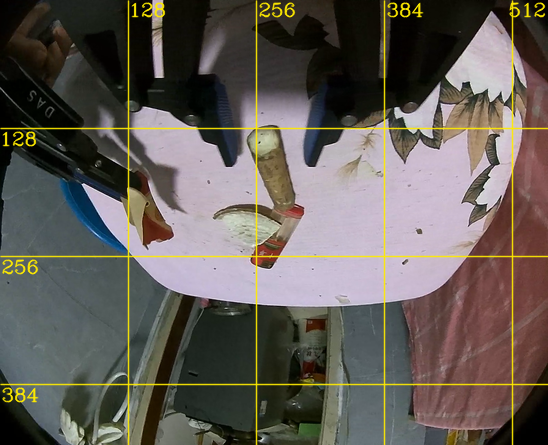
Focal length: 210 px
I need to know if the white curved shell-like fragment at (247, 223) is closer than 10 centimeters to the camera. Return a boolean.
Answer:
false
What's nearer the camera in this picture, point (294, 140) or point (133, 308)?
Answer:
point (294, 140)
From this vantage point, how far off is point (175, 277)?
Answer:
about 26.9 centimeters
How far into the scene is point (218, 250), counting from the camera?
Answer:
about 20.7 centimeters
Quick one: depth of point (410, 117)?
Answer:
about 9.5 centimeters
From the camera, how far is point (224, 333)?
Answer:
about 101.7 centimeters
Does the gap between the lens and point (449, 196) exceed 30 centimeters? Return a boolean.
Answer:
false
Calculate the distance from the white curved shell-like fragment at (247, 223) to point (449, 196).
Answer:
about 16.8 centimeters
